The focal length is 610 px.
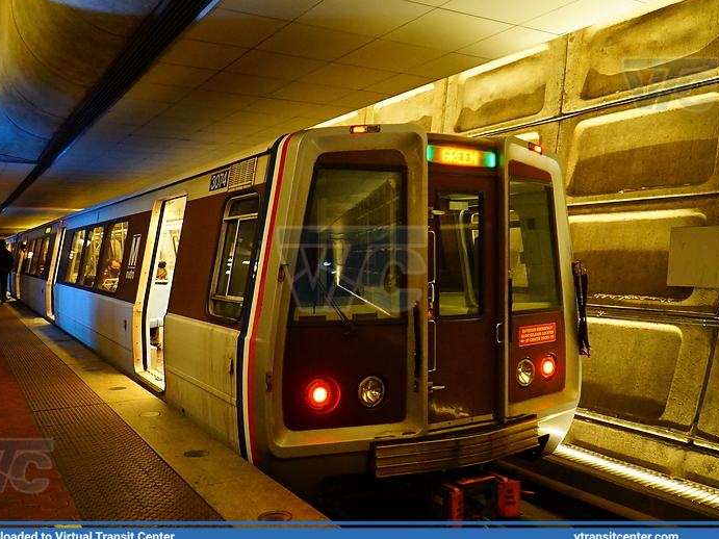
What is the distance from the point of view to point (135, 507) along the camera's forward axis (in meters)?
3.58

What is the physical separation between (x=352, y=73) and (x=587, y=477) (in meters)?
5.91

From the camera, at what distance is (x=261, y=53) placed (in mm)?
7755

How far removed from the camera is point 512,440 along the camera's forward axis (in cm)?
416

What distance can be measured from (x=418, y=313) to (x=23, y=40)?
8377 millimetres

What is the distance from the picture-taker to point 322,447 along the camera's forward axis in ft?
12.4

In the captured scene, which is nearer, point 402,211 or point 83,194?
point 402,211

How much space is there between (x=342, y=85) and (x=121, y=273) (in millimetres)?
4167

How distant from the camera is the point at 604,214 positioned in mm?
6312

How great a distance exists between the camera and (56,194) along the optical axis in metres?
23.1

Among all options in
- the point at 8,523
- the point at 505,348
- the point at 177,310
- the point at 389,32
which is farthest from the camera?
the point at 389,32

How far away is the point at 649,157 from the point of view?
5881 millimetres

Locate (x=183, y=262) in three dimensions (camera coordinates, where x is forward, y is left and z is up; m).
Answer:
(5.64, 1.63, 0.06)

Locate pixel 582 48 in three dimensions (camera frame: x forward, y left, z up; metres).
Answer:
(6.68, -2.40, 2.38)

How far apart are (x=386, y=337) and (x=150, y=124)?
9.21 meters

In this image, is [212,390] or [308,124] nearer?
[212,390]

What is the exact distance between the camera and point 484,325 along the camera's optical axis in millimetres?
4248

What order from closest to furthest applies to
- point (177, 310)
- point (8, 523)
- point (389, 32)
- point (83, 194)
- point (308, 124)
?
point (8, 523) < point (177, 310) < point (389, 32) < point (308, 124) < point (83, 194)

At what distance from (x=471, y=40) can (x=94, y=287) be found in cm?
640

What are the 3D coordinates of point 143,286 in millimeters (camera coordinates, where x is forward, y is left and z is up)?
(7024, 2505, -199)

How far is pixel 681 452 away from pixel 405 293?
3174 mm

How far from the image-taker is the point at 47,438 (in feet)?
16.0

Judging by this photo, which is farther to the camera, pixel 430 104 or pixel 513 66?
pixel 430 104
